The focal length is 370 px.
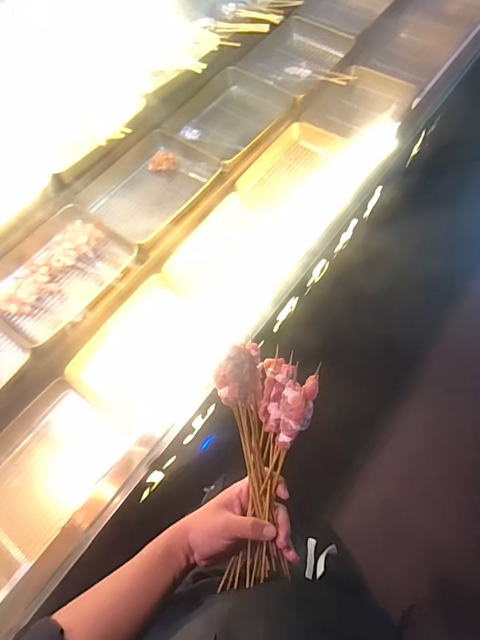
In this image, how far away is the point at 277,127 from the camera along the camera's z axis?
1.196 meters

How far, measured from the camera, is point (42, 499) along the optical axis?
851 mm

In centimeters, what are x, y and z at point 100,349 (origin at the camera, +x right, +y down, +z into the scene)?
(-35.2, 7.5, 92.6)

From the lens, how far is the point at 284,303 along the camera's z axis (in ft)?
3.047

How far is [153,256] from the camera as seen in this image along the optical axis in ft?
3.252

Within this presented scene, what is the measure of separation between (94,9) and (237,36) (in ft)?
3.563

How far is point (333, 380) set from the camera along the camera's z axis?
164.4 centimetres

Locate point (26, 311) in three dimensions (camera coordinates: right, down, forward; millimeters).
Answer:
(-530, -21, 914)

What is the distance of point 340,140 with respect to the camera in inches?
51.18

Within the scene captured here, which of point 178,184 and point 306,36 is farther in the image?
point 306,36

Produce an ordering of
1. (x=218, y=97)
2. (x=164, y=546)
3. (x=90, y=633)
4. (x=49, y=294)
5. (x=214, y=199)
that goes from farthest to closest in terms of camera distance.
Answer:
1. (x=218, y=97)
2. (x=214, y=199)
3. (x=49, y=294)
4. (x=164, y=546)
5. (x=90, y=633)

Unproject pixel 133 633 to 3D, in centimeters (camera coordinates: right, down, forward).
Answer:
(-11.3, 33.3, 39.2)

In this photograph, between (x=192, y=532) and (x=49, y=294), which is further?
(x=49, y=294)

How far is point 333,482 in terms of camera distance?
154.1cm

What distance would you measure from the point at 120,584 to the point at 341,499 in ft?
4.265

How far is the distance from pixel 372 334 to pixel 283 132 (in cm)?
92.4

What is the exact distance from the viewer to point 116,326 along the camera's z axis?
3.092 feet

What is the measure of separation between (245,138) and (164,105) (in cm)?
26.2

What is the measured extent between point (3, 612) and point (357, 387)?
1.362 metres

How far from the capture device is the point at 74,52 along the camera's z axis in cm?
187.9

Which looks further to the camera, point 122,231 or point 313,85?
point 313,85

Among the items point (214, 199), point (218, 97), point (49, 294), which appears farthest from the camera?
point (218, 97)

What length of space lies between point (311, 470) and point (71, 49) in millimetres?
2346
